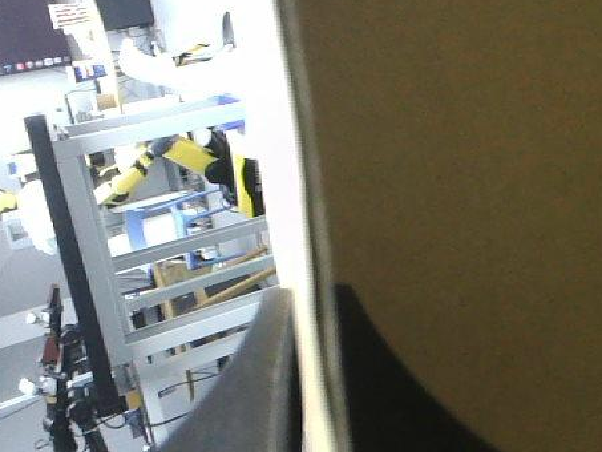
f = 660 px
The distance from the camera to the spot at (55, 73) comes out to 3.9 meters.
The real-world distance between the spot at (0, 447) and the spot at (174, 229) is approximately 1.5 meters.
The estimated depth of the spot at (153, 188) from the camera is 3.7 meters.
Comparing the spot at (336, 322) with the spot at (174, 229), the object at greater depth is the spot at (174, 229).
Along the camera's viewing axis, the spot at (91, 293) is 1.6 meters out.
